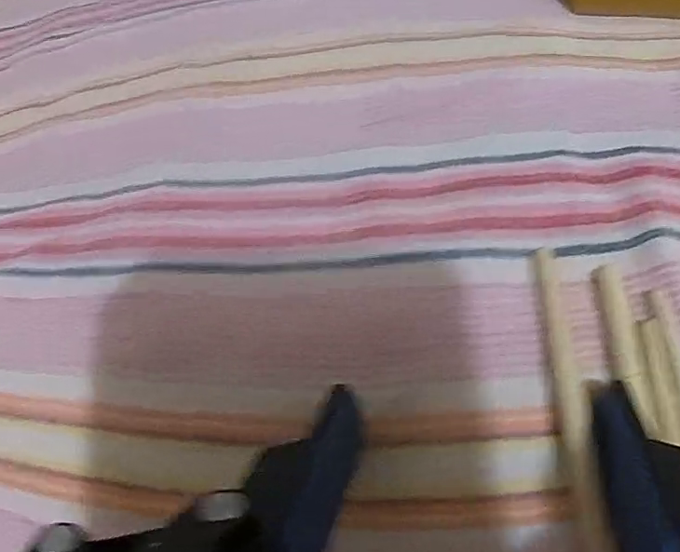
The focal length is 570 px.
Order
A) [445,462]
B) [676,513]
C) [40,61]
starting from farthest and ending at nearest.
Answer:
[40,61]
[445,462]
[676,513]

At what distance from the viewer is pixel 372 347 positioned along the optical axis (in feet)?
0.434

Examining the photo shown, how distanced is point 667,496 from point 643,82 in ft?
0.460

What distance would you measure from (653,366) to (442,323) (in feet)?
0.162

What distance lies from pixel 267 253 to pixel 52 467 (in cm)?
8.3

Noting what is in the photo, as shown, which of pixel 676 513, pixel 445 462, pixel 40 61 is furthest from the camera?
pixel 40 61

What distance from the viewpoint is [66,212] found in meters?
0.181

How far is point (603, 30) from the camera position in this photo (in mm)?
181

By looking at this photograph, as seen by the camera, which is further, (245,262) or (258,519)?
(245,262)

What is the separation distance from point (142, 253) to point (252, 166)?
0.139 feet

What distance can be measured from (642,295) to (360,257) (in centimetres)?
7.0

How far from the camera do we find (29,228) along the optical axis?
182 mm

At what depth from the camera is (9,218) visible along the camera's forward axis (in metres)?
0.188

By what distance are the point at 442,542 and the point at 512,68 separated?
5.69 inches

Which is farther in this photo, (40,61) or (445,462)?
(40,61)

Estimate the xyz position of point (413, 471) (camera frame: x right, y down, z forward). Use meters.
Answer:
(0.014, 0.041, 0.114)

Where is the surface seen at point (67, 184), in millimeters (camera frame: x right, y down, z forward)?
(-100, -31, 189)

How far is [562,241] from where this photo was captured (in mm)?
135

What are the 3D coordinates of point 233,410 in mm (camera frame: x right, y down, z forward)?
(-26, 31, 131)

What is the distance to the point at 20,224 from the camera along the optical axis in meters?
0.185

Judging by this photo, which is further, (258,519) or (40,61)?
(40,61)

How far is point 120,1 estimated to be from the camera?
0.267 meters

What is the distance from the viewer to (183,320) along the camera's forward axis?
5.80 inches
